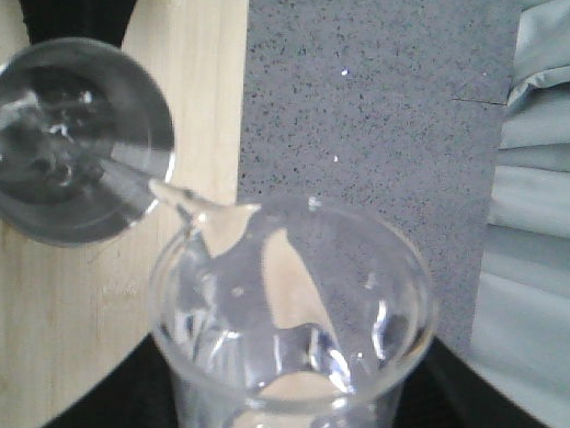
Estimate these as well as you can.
> Quick one: the spot at (x=394, y=125) or the spot at (x=294, y=252), which is farther out from the camera? Answer in JSON.
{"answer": "spot at (x=394, y=125)"}
> How far does the spot at (x=54, y=395) lie from the point of view of this shot in cm? Answer in JSON.
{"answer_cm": 24.8}
> Find the depth of the spot at (x=133, y=214). Use cm. Answer in JSON.
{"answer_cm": 14.1}
> Estimate how far from the lens the spot at (x=480, y=25) is. Use cm. Answer in JSON.
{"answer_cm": 46.1}
> Between the spot at (x=539, y=229) and the spot at (x=544, y=67), how far is it in cm? Answer in JSON.
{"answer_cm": 14.9}
> Where along the depth axis is the spot at (x=539, y=229), counting from the camera in cm? Answer in JSON.
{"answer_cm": 51.0}
> Range to the spot at (x=544, y=67) in cm? Answer in JSON.
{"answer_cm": 48.3}
